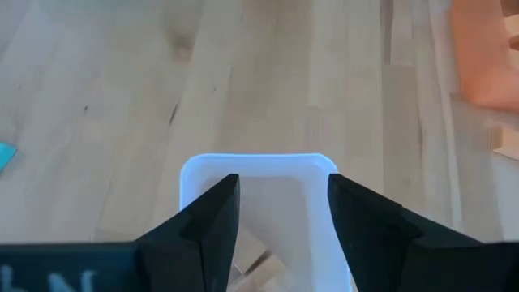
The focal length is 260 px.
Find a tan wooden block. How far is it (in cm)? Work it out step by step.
Location: (505, 136)
Endpoints: (505, 126), (505, 155)
Size in the image = 155 - 126 = 29 px
True size ≈ 3.6 cm
Distance from the camera = focal length * true size / size in the image = 260 * 3.6 / 29 = 32.3 cm
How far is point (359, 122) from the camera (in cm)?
31.1
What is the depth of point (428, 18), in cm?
38.0
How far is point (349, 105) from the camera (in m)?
0.317
